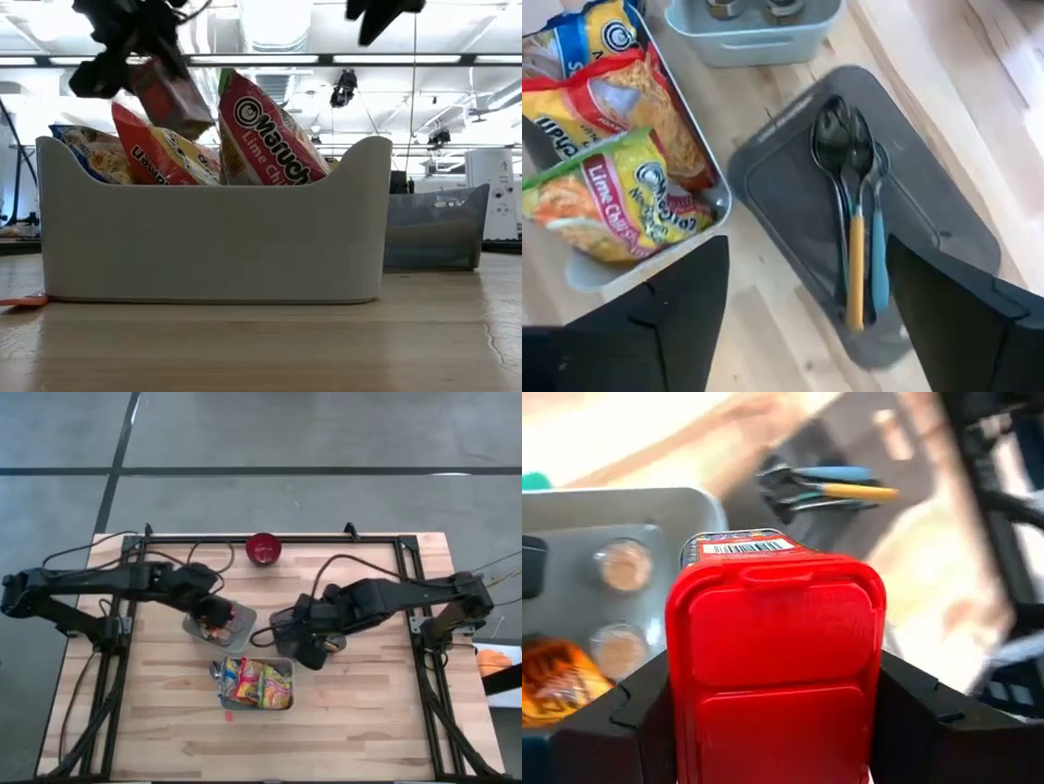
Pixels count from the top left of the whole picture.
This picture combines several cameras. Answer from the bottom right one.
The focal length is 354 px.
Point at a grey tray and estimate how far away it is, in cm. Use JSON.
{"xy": [578, 512], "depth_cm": 22.5}
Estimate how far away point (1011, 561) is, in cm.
57.7
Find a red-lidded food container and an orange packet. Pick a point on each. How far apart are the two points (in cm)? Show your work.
Red-lidded food container: pixel (774, 663), depth ≈ 7.1 cm
Orange packet: pixel (550, 681), depth ≈ 19.5 cm
Difference across the image ≈ 11.5 cm
Depth difference = 19.5 − 7.1 = 12.4 cm
Distance = √(difference across the image² + depth difference²) = √(11.5² + 12.4²) = 16.9 cm
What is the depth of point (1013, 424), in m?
0.592
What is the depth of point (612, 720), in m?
0.060
